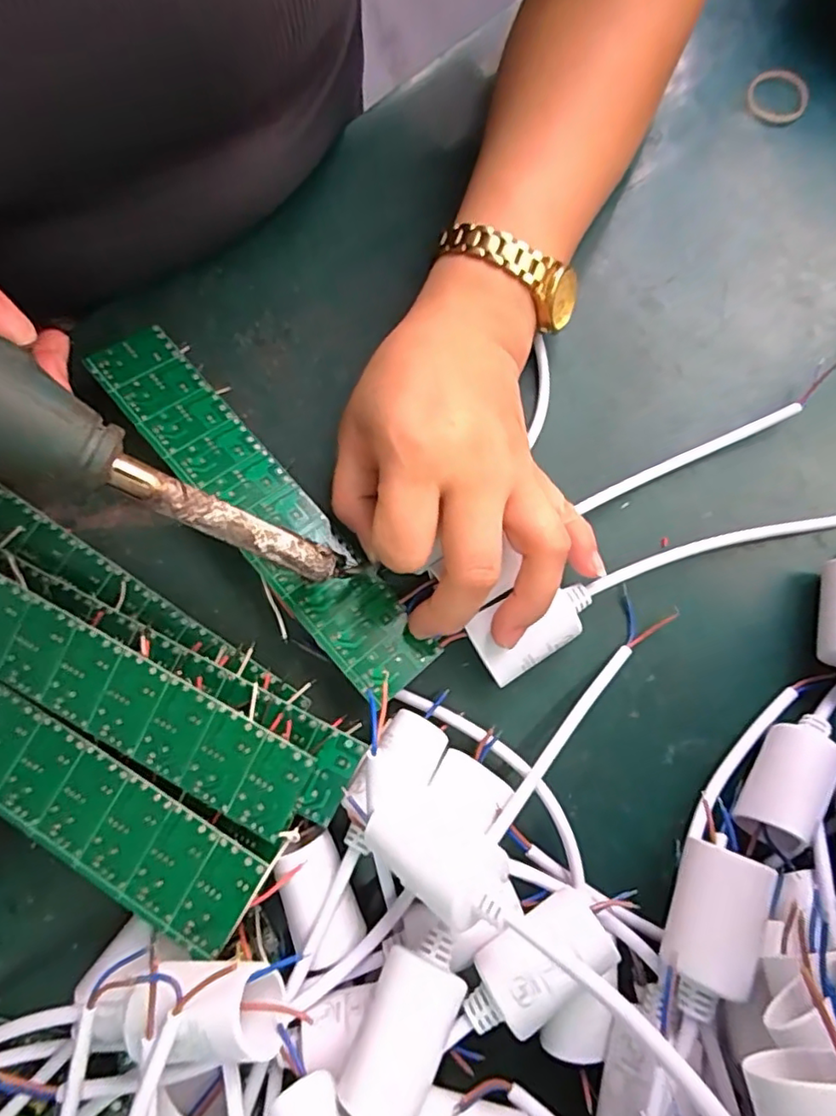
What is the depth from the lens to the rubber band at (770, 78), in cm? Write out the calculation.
Edges: (745, 97), (809, 97)
Actual size across the view: about 3.5 cm
Size in pixels = 809 - 745 = 64 px
Focal length: about 600 px
Depth = focal length * actual size / size in pixels = 600 * 3.5 / 64 = 32.8 cm
